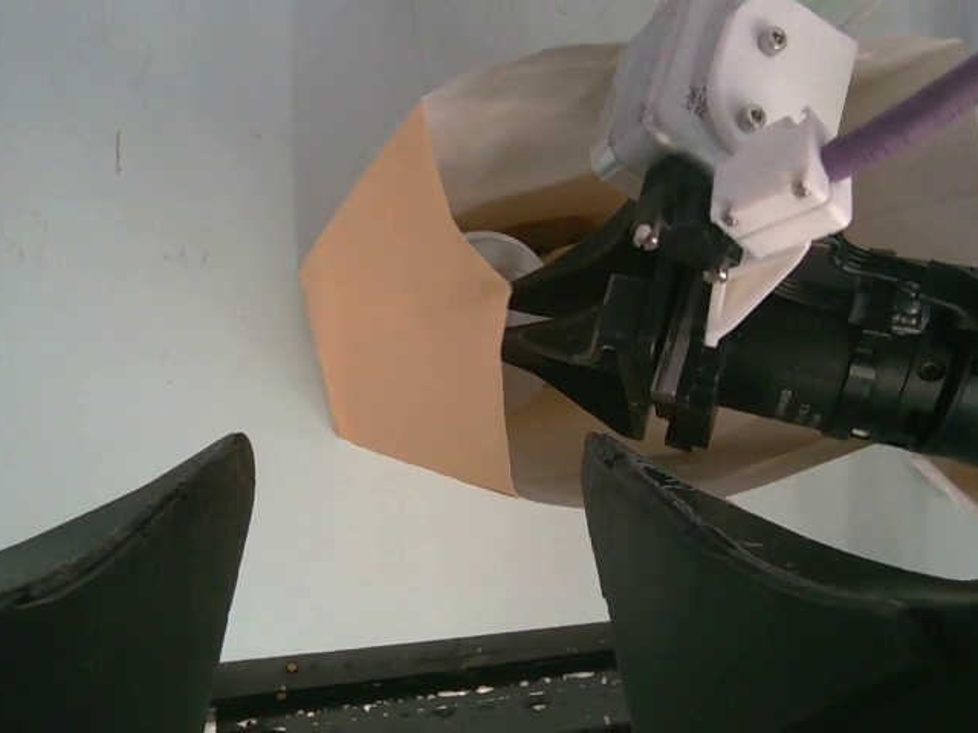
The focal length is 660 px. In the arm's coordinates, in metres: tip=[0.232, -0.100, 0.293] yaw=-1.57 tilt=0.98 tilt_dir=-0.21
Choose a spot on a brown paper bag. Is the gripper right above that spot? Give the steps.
Brown paper bag: at (480, 167)
Where the gripper would land: (292, 424)
Offset right in the picture ~ 0.066 m
Offset up in the picture ~ 0.116 m
Picture right, in the arm's axes = (cos(yaw), sin(yaw)) = (cos(-1.57), sin(-1.57)) = (0.001, -1.000)
Picture up, in the arm's axes = (-sin(yaw), cos(yaw)) = (1.000, 0.001)
Move = offset right * picture right + offset up * picture up = 0.066 * (0.001, -1.000) + 0.116 * (1.000, 0.001) = (0.116, -0.066) m
Goal = tip + move = (0.232, -0.100) + (0.116, -0.066) = (0.348, -0.166) m
Distance to move = sqrt(0.116**2 + (-0.066)**2) = 0.133 m
Lined up (within 0.02 m)? 0.133 >= 0.02, so no
